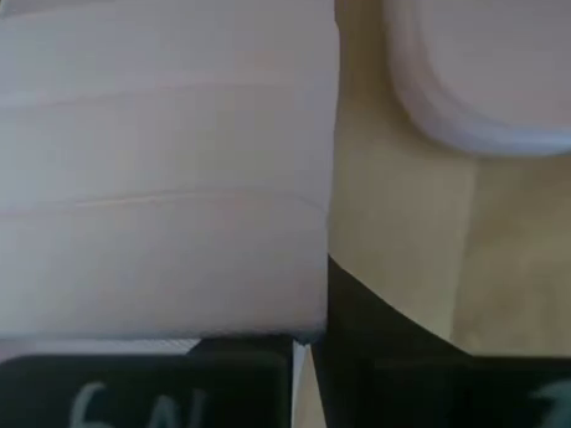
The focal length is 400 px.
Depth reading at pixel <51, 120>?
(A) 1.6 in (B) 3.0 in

B

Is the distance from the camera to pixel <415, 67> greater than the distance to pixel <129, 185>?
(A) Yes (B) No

A

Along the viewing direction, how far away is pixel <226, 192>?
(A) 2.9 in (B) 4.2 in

A

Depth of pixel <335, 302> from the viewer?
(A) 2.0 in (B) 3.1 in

B

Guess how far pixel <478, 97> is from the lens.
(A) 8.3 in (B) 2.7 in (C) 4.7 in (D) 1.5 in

C

